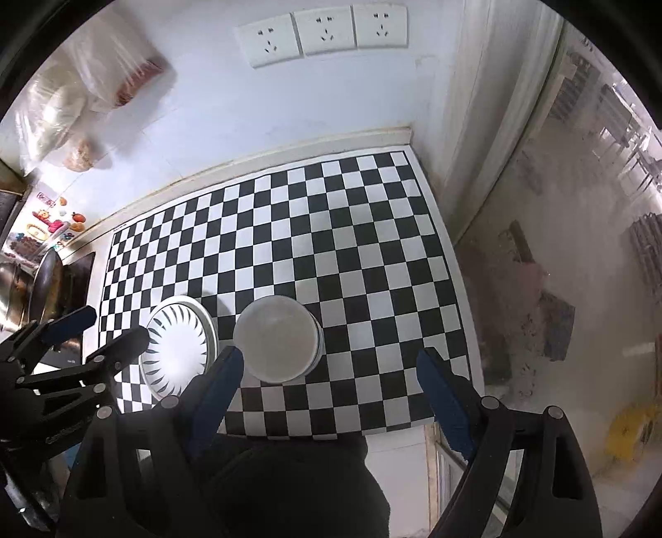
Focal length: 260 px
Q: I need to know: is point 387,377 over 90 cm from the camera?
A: No
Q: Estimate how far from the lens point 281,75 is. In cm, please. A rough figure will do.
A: About 33 cm
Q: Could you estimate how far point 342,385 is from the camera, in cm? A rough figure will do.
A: About 37 cm
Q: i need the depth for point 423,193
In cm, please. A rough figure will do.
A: About 46 cm
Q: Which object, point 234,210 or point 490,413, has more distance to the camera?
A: Point 234,210
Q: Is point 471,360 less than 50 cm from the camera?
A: Yes
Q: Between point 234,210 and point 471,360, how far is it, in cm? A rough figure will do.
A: About 54 cm
